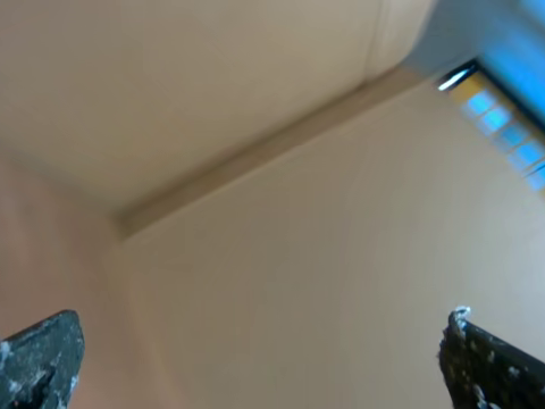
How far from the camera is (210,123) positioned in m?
0.710

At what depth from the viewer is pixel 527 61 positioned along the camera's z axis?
136.6cm

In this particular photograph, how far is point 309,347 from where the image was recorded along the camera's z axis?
25.13 inches

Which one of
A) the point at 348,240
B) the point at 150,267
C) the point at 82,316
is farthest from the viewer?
the point at 150,267

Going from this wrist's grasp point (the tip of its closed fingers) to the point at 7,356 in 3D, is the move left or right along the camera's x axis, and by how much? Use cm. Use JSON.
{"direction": "left", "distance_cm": 4.8}

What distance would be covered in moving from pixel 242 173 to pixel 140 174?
209mm

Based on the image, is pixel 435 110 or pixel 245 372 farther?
pixel 435 110

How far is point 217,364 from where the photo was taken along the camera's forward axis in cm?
65.2

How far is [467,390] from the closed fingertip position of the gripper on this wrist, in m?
0.049

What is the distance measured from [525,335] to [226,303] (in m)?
0.503

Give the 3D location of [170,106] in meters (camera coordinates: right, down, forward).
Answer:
(-0.174, -0.168, 0.627)

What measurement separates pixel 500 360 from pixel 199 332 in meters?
0.664

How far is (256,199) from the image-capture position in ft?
2.510

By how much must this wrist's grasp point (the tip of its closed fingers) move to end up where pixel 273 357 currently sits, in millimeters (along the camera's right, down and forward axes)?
(3, 233, 547)

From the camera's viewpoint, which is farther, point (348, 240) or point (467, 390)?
point (348, 240)

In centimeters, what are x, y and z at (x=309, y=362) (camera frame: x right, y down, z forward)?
(6.3, 27.1, 62.9)

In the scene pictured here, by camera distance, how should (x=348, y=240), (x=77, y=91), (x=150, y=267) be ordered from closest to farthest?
(x=77, y=91) < (x=348, y=240) < (x=150, y=267)

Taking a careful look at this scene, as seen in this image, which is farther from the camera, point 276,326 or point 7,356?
point 276,326

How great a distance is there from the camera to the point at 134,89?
22.27 inches

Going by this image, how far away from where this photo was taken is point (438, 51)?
1.507 metres

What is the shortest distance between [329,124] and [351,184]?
153 millimetres

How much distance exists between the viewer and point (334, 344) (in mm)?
633

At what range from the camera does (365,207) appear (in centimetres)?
71.9

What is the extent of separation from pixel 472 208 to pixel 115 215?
2.320ft

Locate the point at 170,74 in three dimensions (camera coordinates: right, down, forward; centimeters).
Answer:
(-15.9, -20.4, 57.5)

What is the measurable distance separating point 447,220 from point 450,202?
37 mm

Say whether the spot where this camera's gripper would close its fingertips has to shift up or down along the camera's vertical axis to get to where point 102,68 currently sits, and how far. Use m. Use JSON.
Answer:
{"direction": "up", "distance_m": 0.224}
